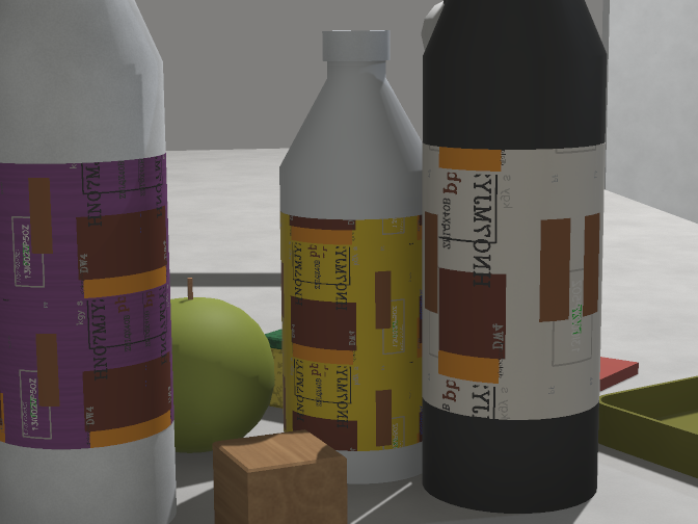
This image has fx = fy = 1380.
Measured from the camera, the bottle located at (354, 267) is 23 in away.
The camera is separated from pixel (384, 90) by 24 in.
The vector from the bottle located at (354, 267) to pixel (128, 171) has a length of 5 in.
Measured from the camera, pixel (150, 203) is 21 in away.
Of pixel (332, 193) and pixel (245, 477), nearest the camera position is pixel (245, 477).
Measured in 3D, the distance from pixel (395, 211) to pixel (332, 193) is 1 in.
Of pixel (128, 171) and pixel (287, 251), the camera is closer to pixel (128, 171).
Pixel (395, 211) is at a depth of 23 in.
